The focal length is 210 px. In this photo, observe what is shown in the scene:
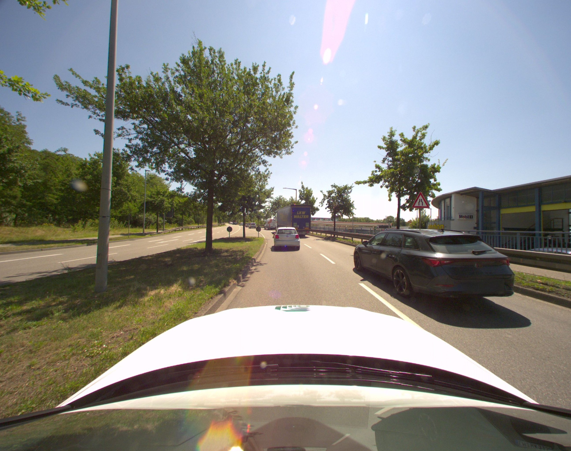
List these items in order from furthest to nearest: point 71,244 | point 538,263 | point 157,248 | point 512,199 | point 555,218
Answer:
point 555,218 → point 512,199 → point 71,244 → point 157,248 → point 538,263

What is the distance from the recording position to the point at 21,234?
2004cm

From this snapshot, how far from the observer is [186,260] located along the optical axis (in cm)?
894

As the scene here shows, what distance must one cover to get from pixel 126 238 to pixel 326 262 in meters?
25.6

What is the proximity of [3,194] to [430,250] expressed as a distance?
2341 cm

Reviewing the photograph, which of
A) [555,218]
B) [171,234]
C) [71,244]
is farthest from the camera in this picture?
[171,234]

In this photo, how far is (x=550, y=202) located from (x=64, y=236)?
44.7m

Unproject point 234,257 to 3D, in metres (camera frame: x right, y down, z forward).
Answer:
(-2.43, 1.44, 9.52)

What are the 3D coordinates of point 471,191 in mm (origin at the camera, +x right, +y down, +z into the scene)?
(18352, -3266, 21488)

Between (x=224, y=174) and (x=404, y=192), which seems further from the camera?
(x=404, y=192)

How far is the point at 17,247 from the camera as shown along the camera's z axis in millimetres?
14662

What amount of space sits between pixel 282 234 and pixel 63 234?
27284 mm

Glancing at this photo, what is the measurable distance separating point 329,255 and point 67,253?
52.2 feet

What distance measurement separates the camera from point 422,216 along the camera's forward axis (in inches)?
1571

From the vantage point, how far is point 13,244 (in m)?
16.4

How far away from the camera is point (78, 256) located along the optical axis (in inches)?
464

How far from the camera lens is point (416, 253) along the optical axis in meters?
4.18

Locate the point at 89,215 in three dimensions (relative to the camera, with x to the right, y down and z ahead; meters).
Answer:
(-30.56, -1.39, 32.66)

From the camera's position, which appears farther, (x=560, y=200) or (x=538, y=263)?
(x=560, y=200)

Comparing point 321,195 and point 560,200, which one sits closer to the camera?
point 560,200

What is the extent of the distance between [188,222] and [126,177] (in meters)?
48.8

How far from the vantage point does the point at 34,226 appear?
2525 cm

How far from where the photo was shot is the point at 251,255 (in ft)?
32.0
